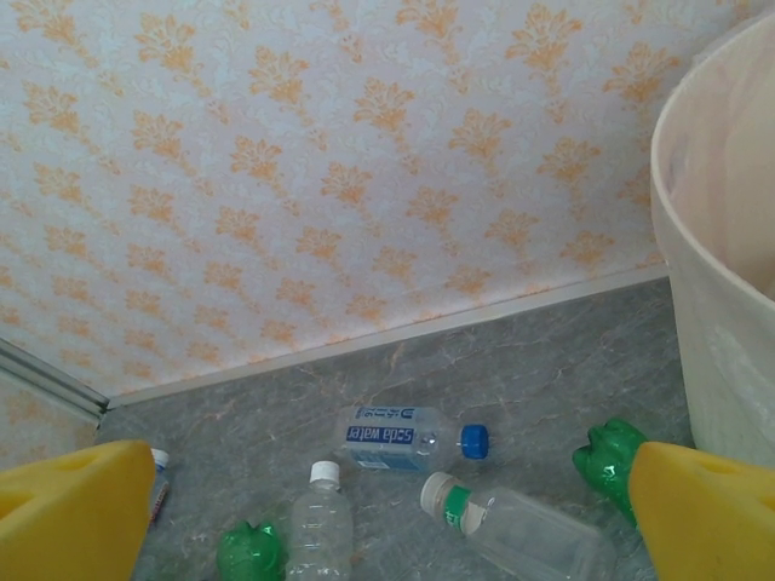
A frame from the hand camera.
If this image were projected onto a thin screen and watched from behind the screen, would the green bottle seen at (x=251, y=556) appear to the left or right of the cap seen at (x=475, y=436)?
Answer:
right
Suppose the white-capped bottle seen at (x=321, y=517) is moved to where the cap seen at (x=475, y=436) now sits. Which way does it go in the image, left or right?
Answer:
right
